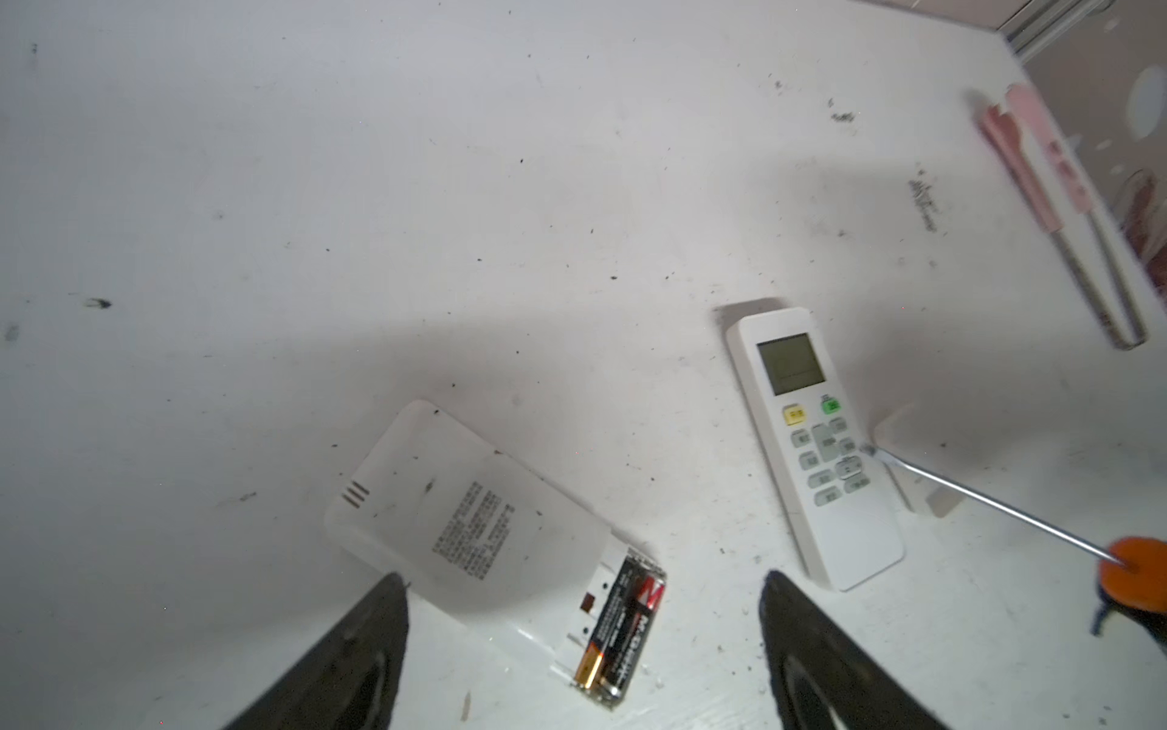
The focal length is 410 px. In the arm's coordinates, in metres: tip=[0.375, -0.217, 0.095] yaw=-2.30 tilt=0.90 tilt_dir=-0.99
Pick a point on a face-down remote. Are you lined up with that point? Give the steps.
Face-down remote: pixel (481, 524)
Going straight down, the gripper lands at: (521, 572)
Gap right in the image ≈ -0.015 m
Gap up in the image ≈ 0.015 m
Image right, in the arm's axes = (cos(yaw), sin(yaw)) = (cos(-2.30), sin(-2.30)) = (-0.666, -0.746)
Image up, in the arm's axes = (-sin(yaw), cos(yaw)) = (0.746, -0.666)
Move = gap right × image right + gap up × image up = -0.015 × (-0.666, -0.746) + 0.015 × (0.746, -0.666) = (0.021, 0.001) m
Goal = tip + move = (0.375, -0.217) + (0.021, 0.001) = (0.396, -0.216) m
Distance to move = √(0.021² + 0.001²) = 0.021 m
Lined up (within 0.02 m)? 0.021 ≥ 0.02, so no
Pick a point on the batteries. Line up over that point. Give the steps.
Batteries: pixel (621, 631)
Going straight down, the gripper lands at: (521, 572)
Gap right in the image ≈ 0.041 m
Gap up in the image ≈ -0.021 m
Image right, in the arm's axes = (cos(yaw), sin(yaw)) = (cos(-2.30), sin(-2.30)) = (-0.666, -0.746)
Image up, in the arm's axes = (-sin(yaw), cos(yaw)) = (0.746, -0.666)
Move = gap right × image right + gap up × image up = 0.041 × (-0.666, -0.746) + (-0.021) × (0.746, -0.666) = (-0.043, -0.017) m
Goal = tip + move = (0.375, -0.217) + (-0.043, -0.017) = (0.332, -0.234) m
Distance to move = √((-0.043)² + (-0.017)²) = 0.046 m
Lined up before the move (within 0.02 m)? 0.046 ≥ 0.02, so no
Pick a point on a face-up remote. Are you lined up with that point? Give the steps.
Face-up remote: pixel (815, 442)
Going straight down, the gripper lands at: (521, 572)
Gap right in the image ≈ 0.146 m
Gap up in the image ≈ 0.051 m
Image right, in the arm's axes = (cos(yaw), sin(yaw)) = (cos(-2.30), sin(-2.30)) = (-0.666, -0.746)
Image up, in the arm's axes = (-sin(yaw), cos(yaw)) = (0.746, -0.666)
Move = gap right × image right + gap up × image up = 0.146 × (-0.666, -0.746) + 0.051 × (0.746, -0.666) = (-0.059, -0.143) m
Goal = tip + move = (0.375, -0.217) + (-0.059, -0.143) = (0.316, -0.360) m
Distance to move = √((-0.059)² + (-0.143)²) = 0.155 m
Lined up (within 0.02 m)? 0.155 ≥ 0.02, so no
